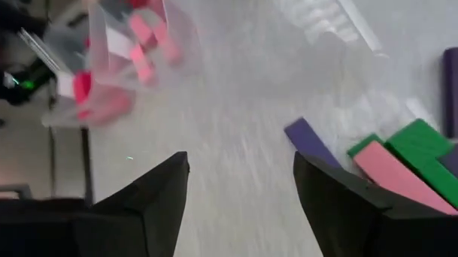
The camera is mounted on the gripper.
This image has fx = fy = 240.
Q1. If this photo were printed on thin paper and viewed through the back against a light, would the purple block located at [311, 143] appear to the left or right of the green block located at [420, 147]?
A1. right

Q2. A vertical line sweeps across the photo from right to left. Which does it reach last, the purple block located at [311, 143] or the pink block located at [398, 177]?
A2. the purple block

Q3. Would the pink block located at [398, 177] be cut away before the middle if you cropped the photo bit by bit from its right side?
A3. yes

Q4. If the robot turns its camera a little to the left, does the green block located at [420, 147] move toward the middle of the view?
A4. no

